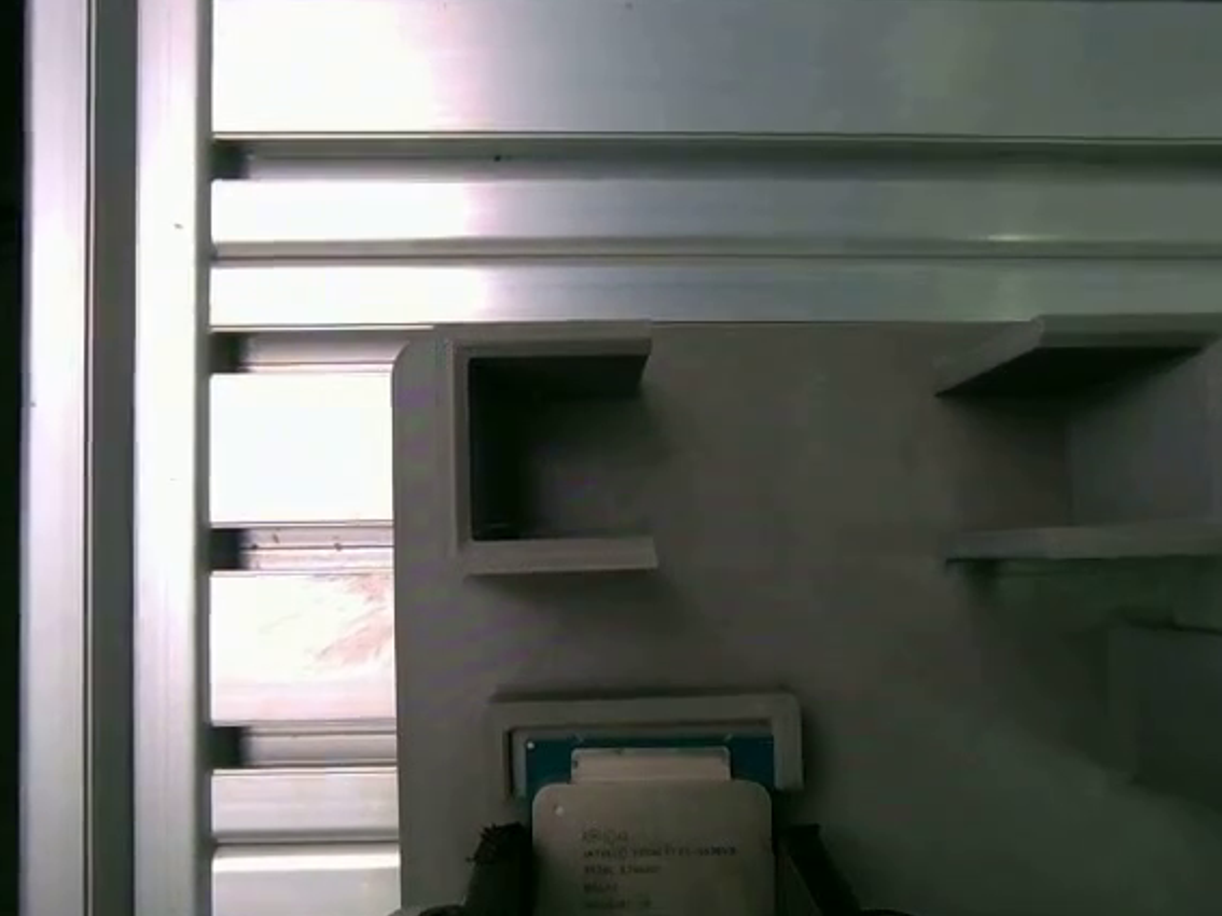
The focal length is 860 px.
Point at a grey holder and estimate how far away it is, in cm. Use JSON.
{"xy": [1130, 404], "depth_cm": 15.1}
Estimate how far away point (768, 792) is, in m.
0.152
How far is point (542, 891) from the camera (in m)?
0.149
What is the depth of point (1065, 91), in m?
0.179
